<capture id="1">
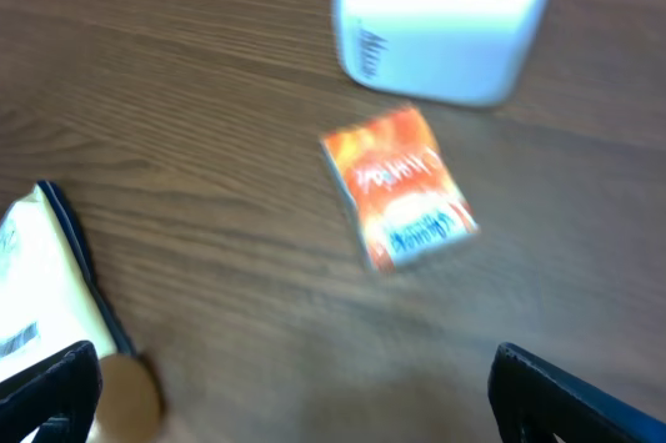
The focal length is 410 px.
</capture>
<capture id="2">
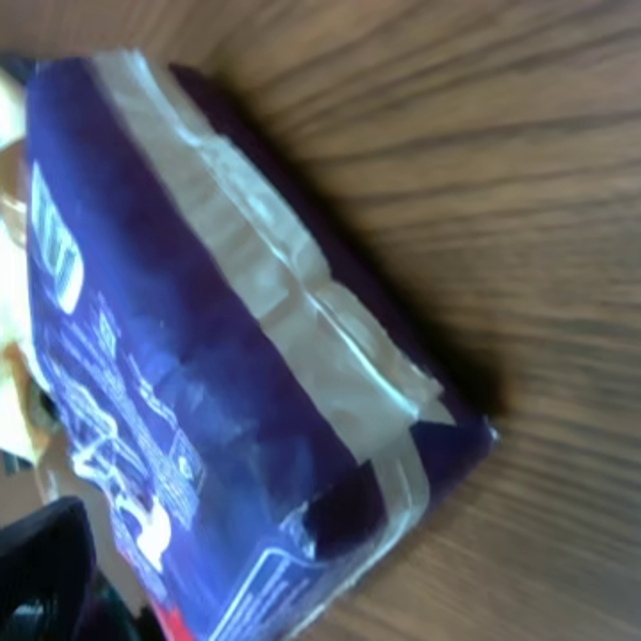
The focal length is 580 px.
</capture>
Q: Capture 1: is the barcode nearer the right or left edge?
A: left
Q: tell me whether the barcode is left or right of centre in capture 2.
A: left
